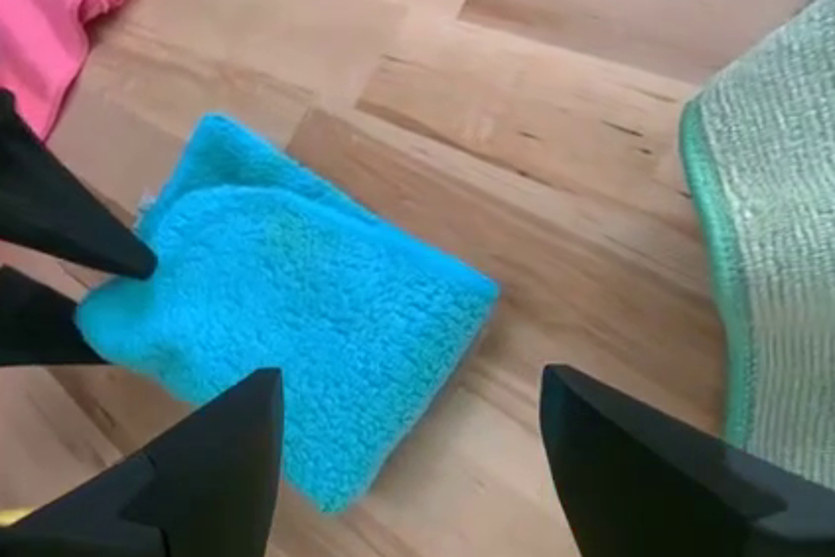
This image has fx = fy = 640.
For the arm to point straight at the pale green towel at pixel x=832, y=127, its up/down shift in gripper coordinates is 3.9 cm up.
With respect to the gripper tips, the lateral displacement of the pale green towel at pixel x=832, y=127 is 9.3 cm right.
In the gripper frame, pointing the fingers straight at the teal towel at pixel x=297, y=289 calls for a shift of 3.1 cm left and 2.0 cm down.
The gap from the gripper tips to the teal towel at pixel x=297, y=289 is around 11.0 cm.
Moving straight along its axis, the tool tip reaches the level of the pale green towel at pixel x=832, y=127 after 4.6 cm.
